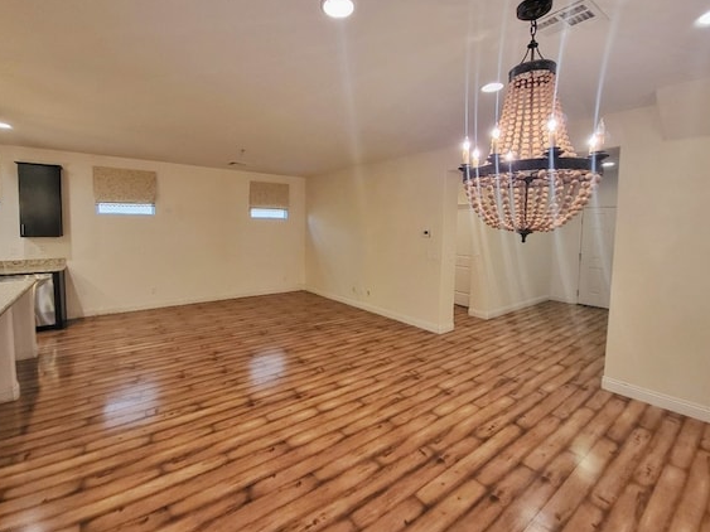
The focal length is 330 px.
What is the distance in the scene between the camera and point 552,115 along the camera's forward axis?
156 centimetres

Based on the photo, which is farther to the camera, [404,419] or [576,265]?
[576,265]

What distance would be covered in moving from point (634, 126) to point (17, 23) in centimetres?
452

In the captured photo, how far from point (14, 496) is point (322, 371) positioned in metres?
2.29

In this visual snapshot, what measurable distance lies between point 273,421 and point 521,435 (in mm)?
1847

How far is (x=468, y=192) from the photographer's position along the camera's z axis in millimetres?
1959

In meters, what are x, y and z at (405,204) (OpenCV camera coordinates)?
(0.76, -0.96, 5.18)

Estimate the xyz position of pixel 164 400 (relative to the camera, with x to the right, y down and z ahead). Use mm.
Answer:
(-1650, 1151, 2807)

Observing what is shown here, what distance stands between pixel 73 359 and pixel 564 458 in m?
4.64

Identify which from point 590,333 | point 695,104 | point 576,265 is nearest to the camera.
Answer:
point 695,104

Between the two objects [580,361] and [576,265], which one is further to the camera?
[576,265]

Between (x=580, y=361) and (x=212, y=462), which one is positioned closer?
(x=212, y=462)

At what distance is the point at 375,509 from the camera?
183 centimetres

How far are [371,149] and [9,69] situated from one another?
3.65 meters

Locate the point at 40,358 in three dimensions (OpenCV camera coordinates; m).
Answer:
(-3.48, 1.02, 3.50)

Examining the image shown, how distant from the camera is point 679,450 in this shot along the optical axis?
2490 mm

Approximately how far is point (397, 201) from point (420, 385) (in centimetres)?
299

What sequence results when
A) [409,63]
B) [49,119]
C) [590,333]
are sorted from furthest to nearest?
[590,333]
[49,119]
[409,63]

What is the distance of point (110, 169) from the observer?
5064 mm

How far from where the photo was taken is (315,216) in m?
7.08

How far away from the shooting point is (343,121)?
3.38 metres

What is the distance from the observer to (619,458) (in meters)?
2.37

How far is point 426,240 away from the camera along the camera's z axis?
4.91 meters
